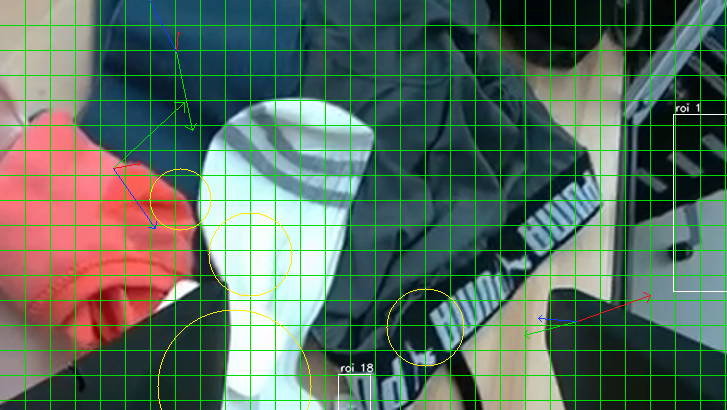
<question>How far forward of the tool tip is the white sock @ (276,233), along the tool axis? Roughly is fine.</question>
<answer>20 centimeters.</answer>
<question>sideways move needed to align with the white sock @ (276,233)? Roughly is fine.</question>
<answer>Left by 4 centimeters.</answer>
